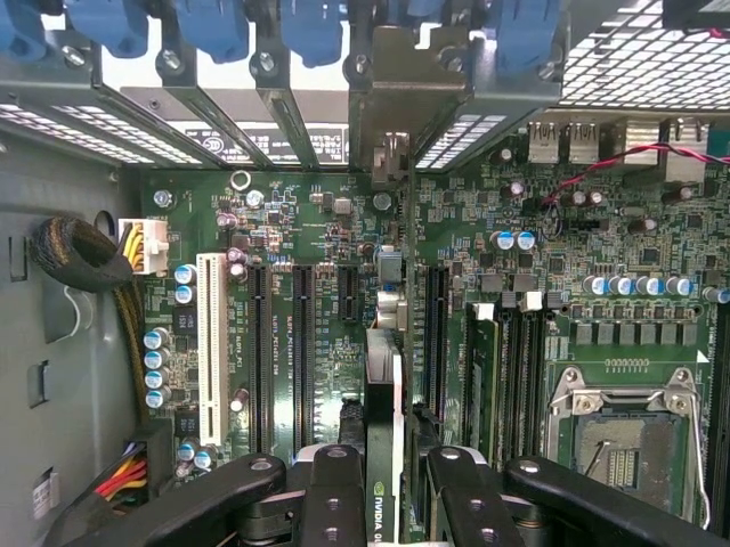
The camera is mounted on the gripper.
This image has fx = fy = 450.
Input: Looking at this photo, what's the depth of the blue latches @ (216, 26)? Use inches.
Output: 3.3 inches
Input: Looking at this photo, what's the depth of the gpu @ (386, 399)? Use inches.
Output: 5.1 inches
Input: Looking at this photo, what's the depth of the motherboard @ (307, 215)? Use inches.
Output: 8.2 inches
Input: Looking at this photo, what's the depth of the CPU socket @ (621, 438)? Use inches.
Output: 8.6 inches
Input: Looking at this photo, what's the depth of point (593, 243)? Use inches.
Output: 8.4 inches
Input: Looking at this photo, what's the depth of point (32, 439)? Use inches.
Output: 5.8 inches
